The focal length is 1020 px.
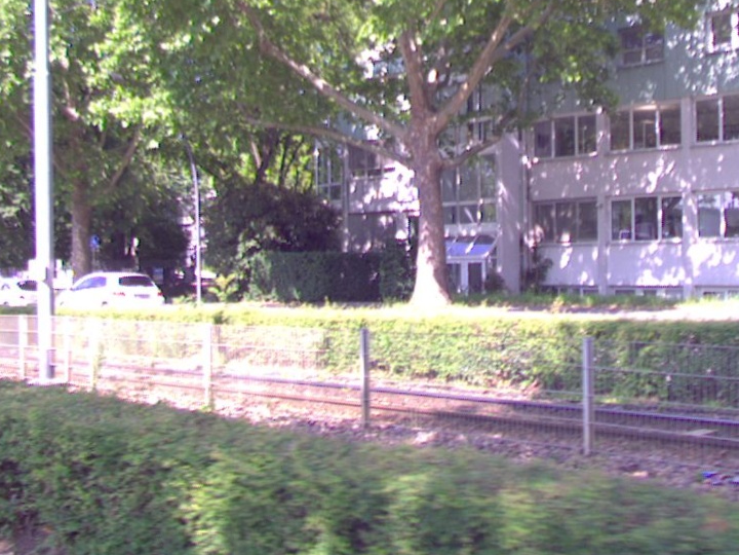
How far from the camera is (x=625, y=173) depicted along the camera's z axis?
37784 mm

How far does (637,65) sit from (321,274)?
14.0 m

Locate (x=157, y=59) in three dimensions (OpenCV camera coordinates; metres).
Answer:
(-6.88, -7.04, 34.86)

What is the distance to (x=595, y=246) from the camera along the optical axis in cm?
3884

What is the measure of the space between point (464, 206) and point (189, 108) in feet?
47.2

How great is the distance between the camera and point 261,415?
33.8 ft

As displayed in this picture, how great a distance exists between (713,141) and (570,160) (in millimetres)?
6288

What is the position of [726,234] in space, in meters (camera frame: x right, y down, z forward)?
(12.60, -1.44, 34.92)

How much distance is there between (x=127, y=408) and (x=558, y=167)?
30.9m

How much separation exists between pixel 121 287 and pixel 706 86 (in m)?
20.7

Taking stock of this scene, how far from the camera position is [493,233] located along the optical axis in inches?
1626

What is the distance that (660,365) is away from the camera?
10.7 meters

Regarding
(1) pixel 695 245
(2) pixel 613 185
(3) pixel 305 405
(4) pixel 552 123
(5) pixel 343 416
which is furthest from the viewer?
(4) pixel 552 123

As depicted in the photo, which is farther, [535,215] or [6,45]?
[535,215]

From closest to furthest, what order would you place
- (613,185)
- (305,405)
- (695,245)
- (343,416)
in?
(343,416)
(305,405)
(695,245)
(613,185)

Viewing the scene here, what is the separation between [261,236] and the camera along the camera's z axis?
40.9 m

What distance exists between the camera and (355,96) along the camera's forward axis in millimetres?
34965

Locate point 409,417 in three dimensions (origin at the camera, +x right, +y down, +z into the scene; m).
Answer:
(0.41, 1.29, 9.76)

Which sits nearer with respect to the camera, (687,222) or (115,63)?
(687,222)

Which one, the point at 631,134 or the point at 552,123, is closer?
the point at 631,134

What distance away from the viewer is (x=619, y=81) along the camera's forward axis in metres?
37.8

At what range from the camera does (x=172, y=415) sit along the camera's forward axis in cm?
1064

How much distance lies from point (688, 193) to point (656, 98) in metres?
3.73
